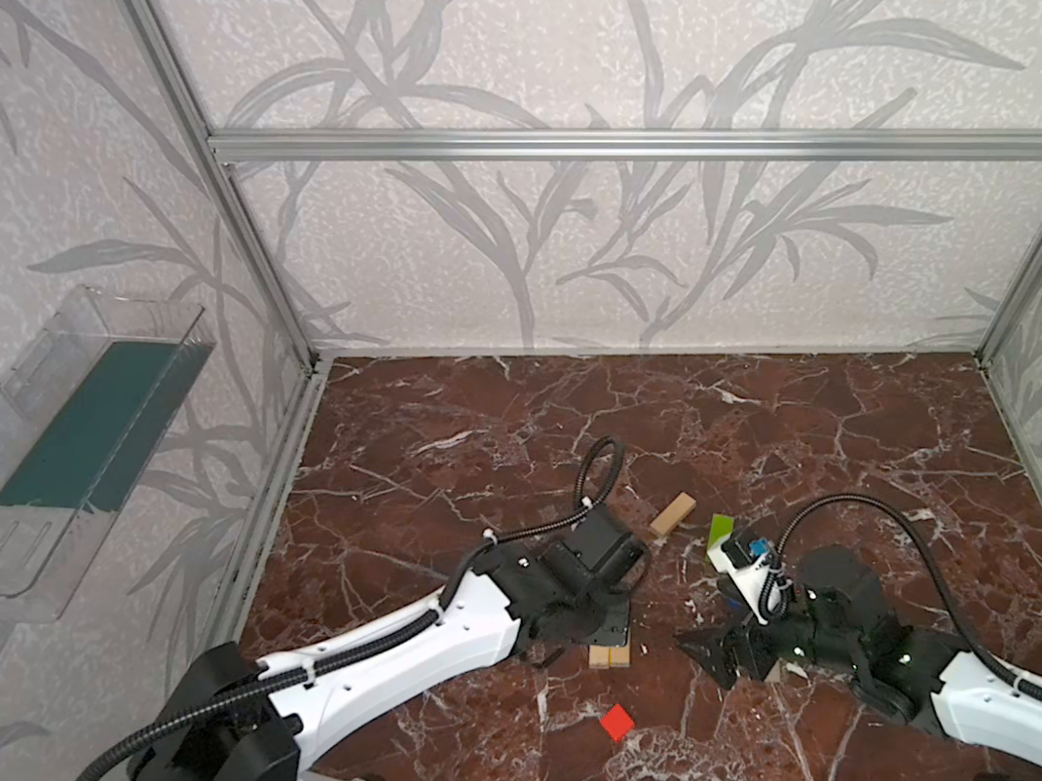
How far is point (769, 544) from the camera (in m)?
0.709
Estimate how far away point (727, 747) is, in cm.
83.3
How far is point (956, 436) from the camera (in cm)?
113.4
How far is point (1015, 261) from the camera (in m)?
1.151
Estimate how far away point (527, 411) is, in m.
1.166
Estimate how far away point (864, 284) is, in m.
1.188
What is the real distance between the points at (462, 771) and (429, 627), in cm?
40.1
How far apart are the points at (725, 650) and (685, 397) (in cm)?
54.1
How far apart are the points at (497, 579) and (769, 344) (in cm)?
83.9
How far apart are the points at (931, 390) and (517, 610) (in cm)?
90.1
